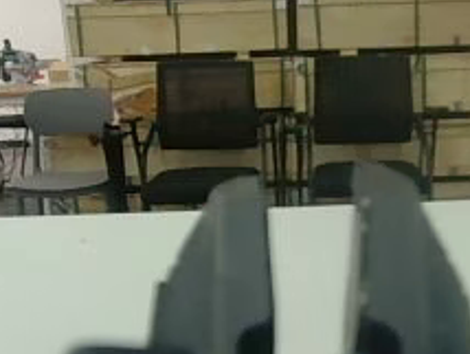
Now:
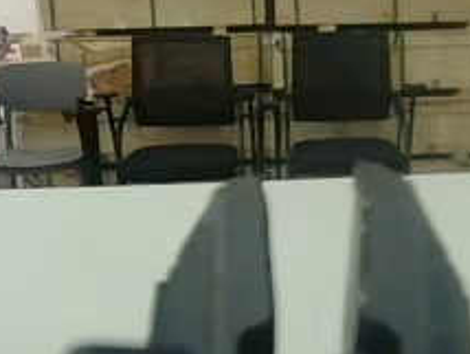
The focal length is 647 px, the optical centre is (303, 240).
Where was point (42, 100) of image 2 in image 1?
[69, 124]
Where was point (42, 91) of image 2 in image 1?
[69, 115]
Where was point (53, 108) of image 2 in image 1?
[80, 133]
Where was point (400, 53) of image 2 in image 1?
[422, 77]
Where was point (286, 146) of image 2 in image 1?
[308, 169]
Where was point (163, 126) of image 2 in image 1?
[187, 149]
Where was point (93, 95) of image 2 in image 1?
[119, 120]
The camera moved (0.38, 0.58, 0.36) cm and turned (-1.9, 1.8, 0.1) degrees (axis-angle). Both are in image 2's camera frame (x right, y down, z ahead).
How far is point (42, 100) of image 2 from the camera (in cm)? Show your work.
In image 1: (69, 124)
Lens distortion: small
Corrected for the turn = (69, 124) rotated by (1.9, -1.8, -0.1) degrees = (44, 101)
Parallax in x = 44 − 42 = 2 px, too small to triangulate
Estimated depth ≈ 252.9 cm
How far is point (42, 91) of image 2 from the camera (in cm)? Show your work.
In image 1: (69, 115)
Lens distortion: small
Corrected for the turn = (69, 115) rotated by (1.9, -1.8, -0.1) degrees = (44, 91)
Parallax in x = 44 − 42 = 2 px, too small to triangulate
Estimated depth ≈ 252.0 cm
